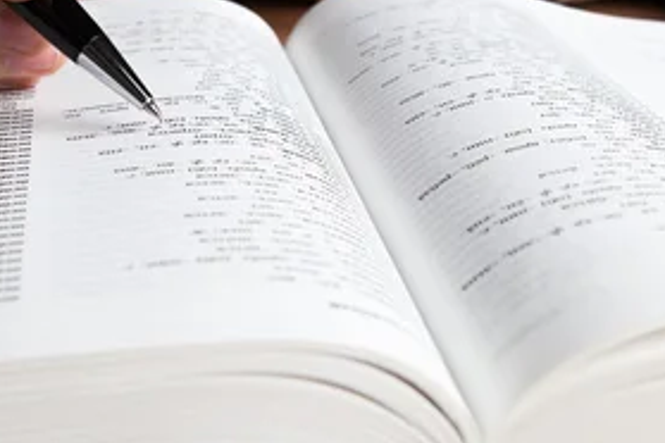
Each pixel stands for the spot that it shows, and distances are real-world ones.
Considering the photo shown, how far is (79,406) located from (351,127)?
22 cm

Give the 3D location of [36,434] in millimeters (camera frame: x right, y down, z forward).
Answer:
(-78, 56, 320)

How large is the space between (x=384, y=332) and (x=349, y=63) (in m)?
0.25

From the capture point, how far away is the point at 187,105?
472 mm

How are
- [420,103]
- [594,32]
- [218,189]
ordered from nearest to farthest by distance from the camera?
[218,189]
[420,103]
[594,32]

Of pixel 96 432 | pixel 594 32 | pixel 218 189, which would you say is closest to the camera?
pixel 96 432

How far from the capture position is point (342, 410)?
329mm

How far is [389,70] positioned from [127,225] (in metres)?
0.20

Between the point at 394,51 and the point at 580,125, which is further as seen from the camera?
the point at 394,51

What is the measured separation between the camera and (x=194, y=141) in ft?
1.43

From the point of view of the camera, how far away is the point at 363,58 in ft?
1.84

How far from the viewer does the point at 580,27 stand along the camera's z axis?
2.08 feet

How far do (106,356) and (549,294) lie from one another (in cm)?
13

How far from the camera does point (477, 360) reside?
0.35 meters

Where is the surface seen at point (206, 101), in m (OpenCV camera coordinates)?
(-0.05, -0.05, 0.48)

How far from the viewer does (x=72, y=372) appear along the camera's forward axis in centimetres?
32

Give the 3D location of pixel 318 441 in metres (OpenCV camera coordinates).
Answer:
(0.00, 0.06, 0.33)

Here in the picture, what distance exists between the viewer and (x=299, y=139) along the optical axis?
463mm

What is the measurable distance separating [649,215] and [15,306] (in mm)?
198

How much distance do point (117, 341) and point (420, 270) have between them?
124mm

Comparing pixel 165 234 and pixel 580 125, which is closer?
pixel 165 234

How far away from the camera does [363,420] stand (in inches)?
13.0

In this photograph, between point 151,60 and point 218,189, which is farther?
point 151,60
